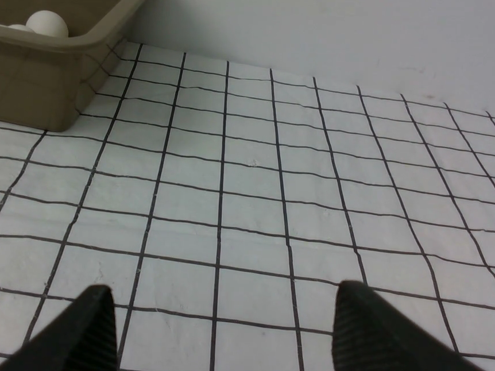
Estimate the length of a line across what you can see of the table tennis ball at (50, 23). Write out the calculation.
True size ≈ 3.6 cm
Opposite edges: (28, 19), (66, 26)
Apparent size = √((66 − 28)² + (26 − 19)²) = 39 px
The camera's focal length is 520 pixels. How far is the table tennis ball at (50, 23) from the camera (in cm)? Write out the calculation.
Distance from the camera = focal length × true size / apparent size = 520 × 3.6 / 39 = 48.0 cm
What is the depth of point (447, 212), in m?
0.416
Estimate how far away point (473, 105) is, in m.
0.579
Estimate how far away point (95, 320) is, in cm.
9.7
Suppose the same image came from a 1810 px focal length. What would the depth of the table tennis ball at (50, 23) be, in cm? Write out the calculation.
Distance from the camera = focal length × true size / apparent size = 1810 × 3.6 / 39 = 167.1 cm
